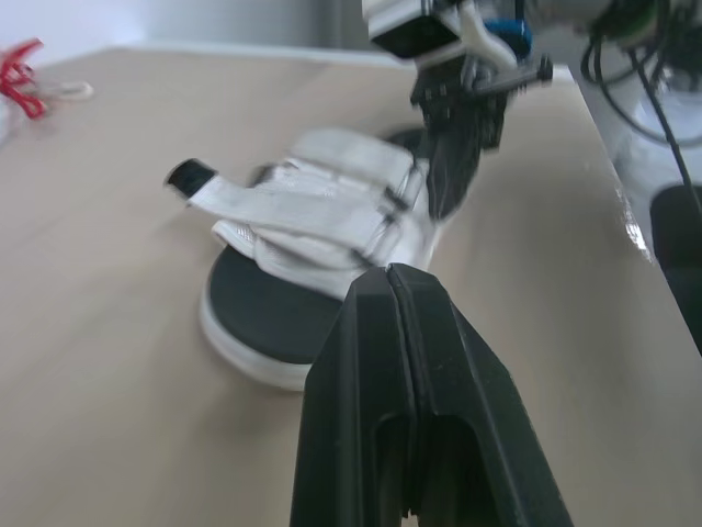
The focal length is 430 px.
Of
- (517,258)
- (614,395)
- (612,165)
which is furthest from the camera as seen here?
(612,165)

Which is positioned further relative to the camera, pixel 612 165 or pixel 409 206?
pixel 612 165

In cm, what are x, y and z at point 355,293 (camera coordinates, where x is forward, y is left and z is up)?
(7.5, 0.0, -0.6)

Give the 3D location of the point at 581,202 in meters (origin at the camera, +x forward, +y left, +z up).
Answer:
(0.320, -0.171, 0.042)

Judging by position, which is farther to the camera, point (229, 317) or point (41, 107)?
point (41, 107)

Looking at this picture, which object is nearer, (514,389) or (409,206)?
(514,389)

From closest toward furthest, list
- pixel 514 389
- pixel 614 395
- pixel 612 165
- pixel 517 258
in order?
pixel 514 389 < pixel 614 395 < pixel 517 258 < pixel 612 165

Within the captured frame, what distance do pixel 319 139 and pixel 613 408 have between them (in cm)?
20.2

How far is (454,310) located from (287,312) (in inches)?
5.22

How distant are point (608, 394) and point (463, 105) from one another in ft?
0.563

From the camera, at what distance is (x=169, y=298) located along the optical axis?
230mm

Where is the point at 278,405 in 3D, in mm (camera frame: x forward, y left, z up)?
(176, 31, -60)

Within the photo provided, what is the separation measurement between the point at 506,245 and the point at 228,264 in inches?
6.69

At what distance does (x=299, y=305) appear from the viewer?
0.198 meters

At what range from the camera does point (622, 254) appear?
26.9 cm

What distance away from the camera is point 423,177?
0.243 m

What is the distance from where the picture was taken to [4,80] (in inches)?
17.51

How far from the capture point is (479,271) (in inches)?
9.92

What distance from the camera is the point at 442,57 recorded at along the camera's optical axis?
0.256 meters

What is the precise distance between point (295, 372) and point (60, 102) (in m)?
0.526

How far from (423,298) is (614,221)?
288 millimetres

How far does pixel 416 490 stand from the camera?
0.062 metres

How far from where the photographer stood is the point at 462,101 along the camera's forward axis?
0.254 m
